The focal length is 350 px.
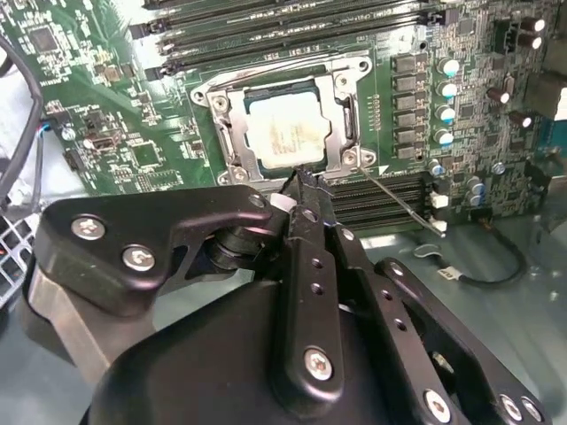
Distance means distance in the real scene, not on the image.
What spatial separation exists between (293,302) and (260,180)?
155mm

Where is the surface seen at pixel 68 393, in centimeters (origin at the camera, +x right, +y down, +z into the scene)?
(-11.8, 10.2, 19.3)

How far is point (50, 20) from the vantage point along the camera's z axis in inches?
7.17

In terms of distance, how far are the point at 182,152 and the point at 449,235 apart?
0.188 meters

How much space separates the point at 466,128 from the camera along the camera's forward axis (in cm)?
21.0

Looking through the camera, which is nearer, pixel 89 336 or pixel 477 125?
pixel 89 336

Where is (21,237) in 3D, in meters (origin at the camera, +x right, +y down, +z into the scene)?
(-0.191, 0.020, 0.255)

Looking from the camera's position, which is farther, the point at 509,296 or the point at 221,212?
the point at 509,296

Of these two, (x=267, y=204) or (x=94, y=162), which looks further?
(x=94, y=162)

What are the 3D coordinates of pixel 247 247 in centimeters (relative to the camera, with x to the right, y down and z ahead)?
(-1.1, 1.1, 10.9)

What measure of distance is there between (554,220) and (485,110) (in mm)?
75

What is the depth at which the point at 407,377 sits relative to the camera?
0.067 metres

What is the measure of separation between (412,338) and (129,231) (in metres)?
0.067

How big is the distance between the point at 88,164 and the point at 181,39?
10.5 centimetres

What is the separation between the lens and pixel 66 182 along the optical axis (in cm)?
25.2

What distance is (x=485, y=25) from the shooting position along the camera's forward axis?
0.589 ft

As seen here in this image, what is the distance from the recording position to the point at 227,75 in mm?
194

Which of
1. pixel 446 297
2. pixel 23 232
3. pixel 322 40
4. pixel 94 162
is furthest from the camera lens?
pixel 23 232

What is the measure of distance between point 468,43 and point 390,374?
0.602 ft

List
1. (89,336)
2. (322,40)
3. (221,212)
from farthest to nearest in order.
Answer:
1. (322,40)
2. (221,212)
3. (89,336)

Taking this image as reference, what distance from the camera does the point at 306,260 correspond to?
90mm

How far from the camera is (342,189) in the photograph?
230 millimetres

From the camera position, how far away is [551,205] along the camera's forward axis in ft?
0.744
